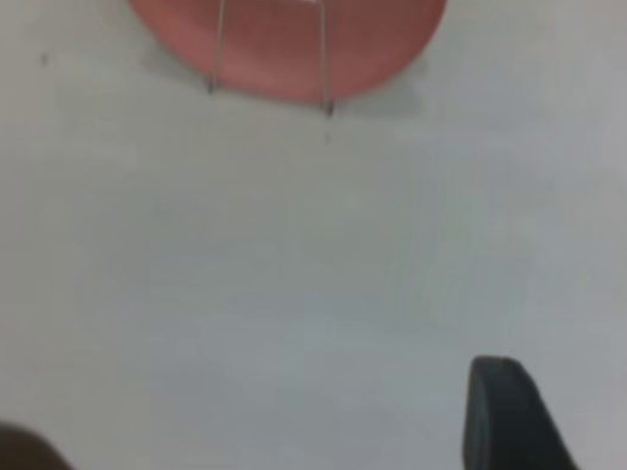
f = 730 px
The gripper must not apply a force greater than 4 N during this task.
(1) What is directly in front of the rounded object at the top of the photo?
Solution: Two thin metal wires
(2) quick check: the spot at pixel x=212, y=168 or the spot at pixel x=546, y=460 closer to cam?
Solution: spot at pixel x=546, y=460
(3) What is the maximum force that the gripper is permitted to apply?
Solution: 4 N
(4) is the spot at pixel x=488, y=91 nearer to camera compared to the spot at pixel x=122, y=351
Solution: Nope.
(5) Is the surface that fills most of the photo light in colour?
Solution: Yes, the surface is light in colour.
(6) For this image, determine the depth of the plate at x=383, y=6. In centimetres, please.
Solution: 48.2
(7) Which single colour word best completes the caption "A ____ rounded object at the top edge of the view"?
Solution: Red
